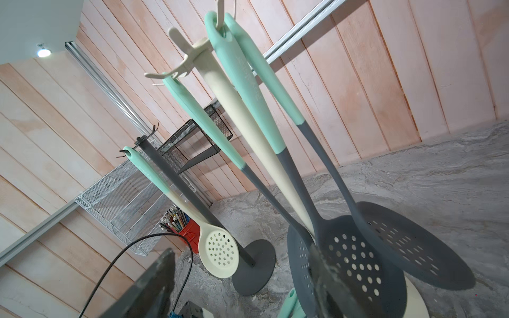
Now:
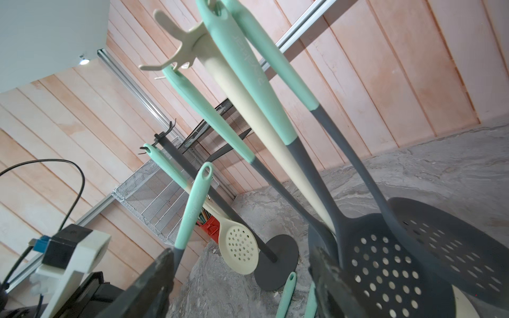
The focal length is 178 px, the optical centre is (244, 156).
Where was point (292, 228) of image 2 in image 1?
[269, 233]
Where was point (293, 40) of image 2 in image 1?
[274, 57]
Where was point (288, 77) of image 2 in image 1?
[280, 95]
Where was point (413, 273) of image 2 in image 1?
[375, 265]
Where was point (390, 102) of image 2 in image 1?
[355, 119]
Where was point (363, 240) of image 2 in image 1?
[336, 239]
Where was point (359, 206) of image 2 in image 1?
[329, 210]
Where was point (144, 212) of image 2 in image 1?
[113, 220]
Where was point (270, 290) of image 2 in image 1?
[248, 295]
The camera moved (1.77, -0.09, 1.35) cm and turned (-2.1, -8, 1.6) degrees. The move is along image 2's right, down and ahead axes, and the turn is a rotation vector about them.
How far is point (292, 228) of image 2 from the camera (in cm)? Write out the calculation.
Same point in image 1: (269, 233)
Lens distortion: small, but non-square pixels can throw off triangulation
Estimated depth ≈ 52.0 cm
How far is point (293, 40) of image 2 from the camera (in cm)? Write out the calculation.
Same point in image 1: (274, 57)
Lens distortion: small, but non-square pixels can throw off triangulation
Estimated depth ≈ 43.6 cm
